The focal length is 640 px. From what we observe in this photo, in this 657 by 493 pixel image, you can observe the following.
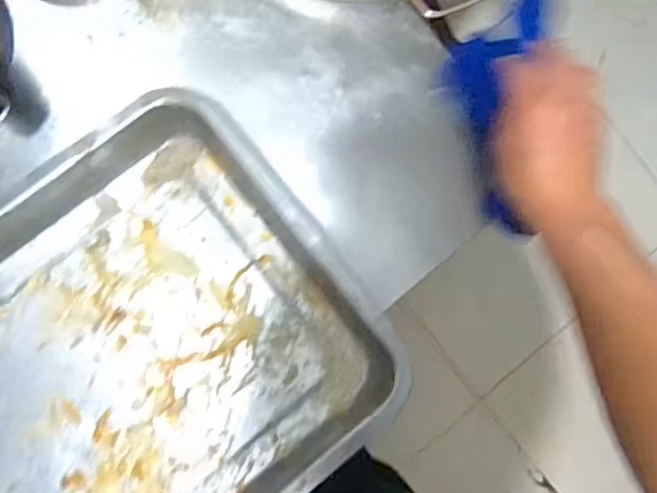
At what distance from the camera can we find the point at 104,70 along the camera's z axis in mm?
544

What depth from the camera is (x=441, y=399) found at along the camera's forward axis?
4.582 ft

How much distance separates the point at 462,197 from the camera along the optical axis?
57.1 cm

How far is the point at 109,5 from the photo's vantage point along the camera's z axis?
539 millimetres

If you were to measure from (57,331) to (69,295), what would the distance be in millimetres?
28

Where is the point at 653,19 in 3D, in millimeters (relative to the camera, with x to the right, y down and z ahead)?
(701, -488, 1337)

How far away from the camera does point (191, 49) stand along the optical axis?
0.546 meters

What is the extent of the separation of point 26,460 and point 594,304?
42.0 cm

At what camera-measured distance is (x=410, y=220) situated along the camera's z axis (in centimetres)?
56.4

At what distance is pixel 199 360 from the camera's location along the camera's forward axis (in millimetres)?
491

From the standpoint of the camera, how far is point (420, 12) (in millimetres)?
544

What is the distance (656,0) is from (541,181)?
1.106 meters

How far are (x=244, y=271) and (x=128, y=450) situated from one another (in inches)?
6.11

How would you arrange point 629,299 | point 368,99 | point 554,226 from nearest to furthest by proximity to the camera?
point 629,299
point 554,226
point 368,99

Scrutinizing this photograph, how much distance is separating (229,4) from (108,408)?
34.2cm

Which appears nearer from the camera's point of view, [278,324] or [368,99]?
[278,324]

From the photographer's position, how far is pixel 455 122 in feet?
1.838

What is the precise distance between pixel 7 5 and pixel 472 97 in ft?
1.286

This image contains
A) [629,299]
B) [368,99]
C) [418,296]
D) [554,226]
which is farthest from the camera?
[418,296]

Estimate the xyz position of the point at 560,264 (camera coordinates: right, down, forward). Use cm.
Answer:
(16.8, 1.2, 45.7)

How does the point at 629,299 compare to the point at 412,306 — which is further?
the point at 412,306

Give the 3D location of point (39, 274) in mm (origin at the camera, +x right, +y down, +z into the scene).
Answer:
(-219, 21, 499)

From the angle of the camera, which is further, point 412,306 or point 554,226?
point 412,306
